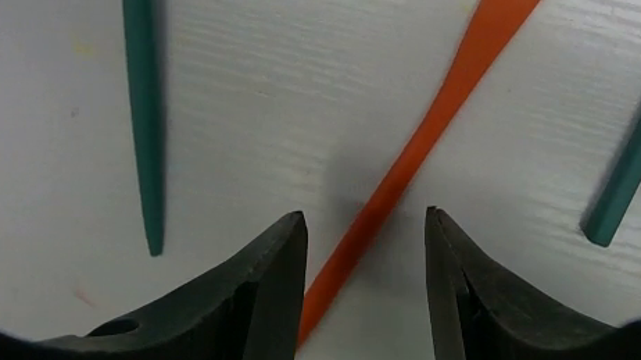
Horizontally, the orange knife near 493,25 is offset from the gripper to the right.
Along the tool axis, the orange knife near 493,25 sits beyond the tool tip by 46 mm.
